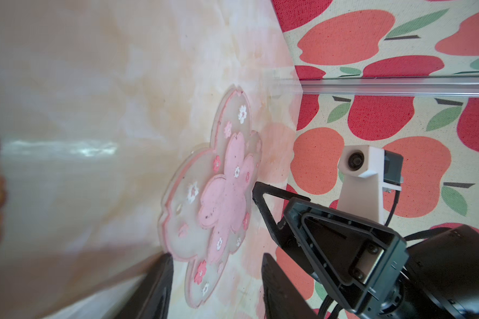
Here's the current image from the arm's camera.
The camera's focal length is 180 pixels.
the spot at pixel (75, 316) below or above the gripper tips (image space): below
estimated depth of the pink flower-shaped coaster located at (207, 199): 0.123 m
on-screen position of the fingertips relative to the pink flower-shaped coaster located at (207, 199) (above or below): below
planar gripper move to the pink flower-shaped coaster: left 0.005 m and up 0.009 m
